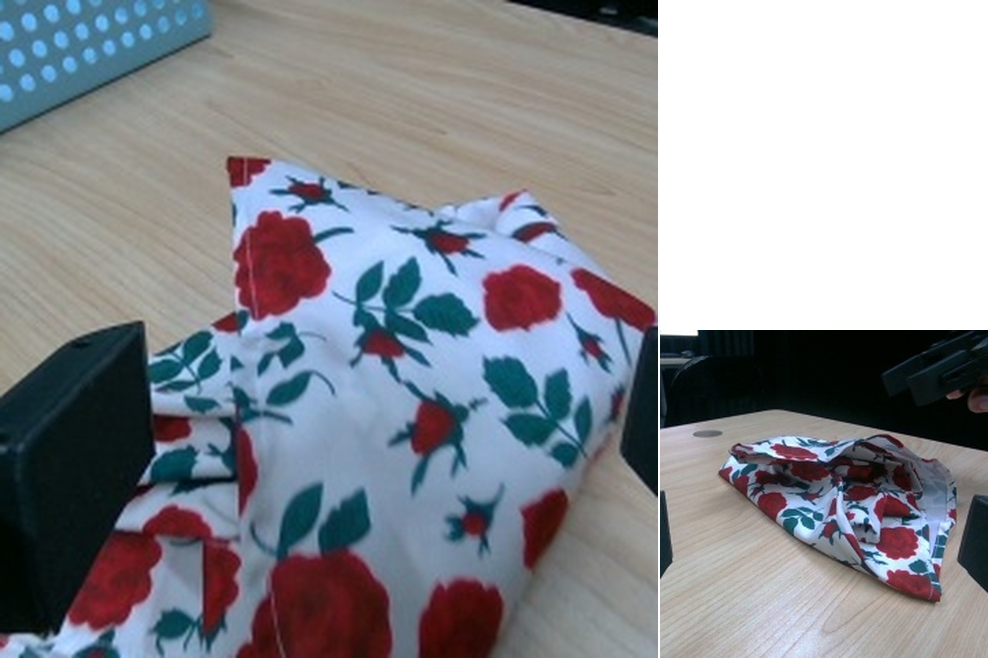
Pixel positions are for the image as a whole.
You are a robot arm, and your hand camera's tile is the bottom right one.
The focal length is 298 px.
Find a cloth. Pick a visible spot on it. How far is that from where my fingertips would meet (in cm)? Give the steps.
Where the fingertips would meet: pixel (812, 514), depth ≈ 11.4 cm
Cloth: pixel (839, 502), depth ≈ 21.4 cm
Forward = object depth - fingertip depth = 21.4 - 11.4 = 10.0 cm
Right of the fingertips ≈ 2.8 cm
Down from the fingertips ≈ -0.1 cm
Distance = √(forward² + right² + down²) = √(10.0² + 2.8² + (-0.1)²) = 10.4 cm
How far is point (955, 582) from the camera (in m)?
0.191
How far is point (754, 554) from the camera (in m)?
0.213
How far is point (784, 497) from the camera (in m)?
0.262
